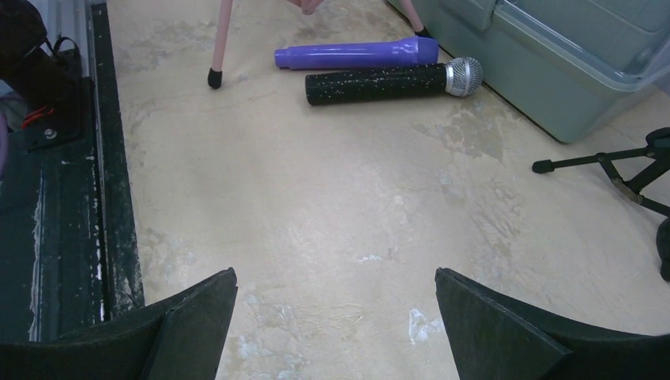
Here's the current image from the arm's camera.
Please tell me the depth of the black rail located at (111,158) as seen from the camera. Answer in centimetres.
45.1

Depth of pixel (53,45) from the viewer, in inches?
22.5

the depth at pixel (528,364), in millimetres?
76

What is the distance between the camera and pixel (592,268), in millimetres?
348

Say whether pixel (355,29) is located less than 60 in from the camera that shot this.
Yes

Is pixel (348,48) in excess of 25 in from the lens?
No

